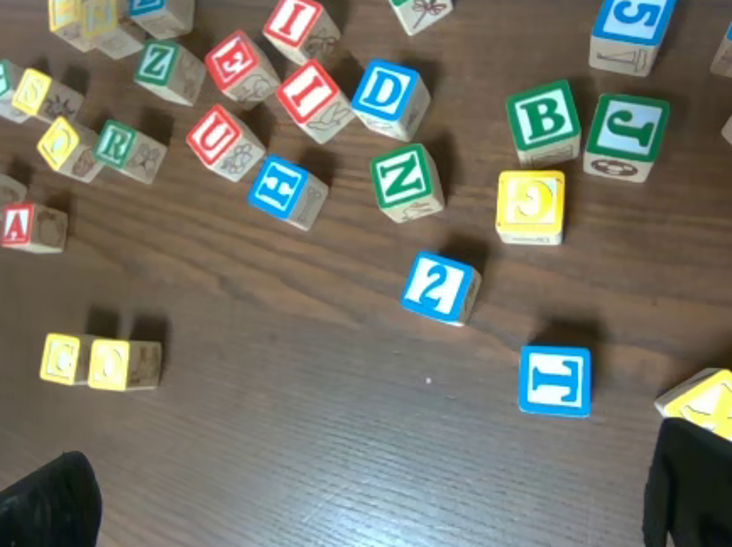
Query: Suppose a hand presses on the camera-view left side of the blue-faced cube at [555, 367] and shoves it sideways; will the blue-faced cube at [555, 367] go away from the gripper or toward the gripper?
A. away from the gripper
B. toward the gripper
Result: A
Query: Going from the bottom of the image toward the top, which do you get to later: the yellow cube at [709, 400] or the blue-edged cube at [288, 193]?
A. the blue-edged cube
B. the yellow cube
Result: A
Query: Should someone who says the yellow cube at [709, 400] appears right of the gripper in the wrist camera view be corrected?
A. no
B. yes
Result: A
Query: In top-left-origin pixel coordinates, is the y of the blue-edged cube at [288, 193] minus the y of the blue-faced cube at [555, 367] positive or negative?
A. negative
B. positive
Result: A
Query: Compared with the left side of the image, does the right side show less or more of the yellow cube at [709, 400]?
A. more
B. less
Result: A
